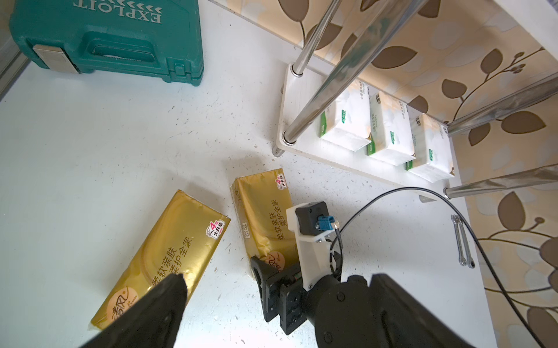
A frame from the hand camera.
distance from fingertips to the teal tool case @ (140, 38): 0.414 metres
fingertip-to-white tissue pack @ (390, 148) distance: 0.383 metres
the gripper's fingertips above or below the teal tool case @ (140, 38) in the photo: below
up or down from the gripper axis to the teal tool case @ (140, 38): up
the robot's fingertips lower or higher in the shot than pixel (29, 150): lower
